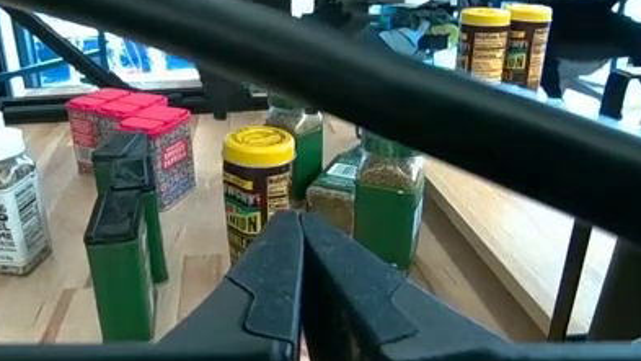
**gripper axis vs the yellow-lidded spice jar at 260,146: inside 0.038 meters? Write 1 for yes and 0 for no.**
0

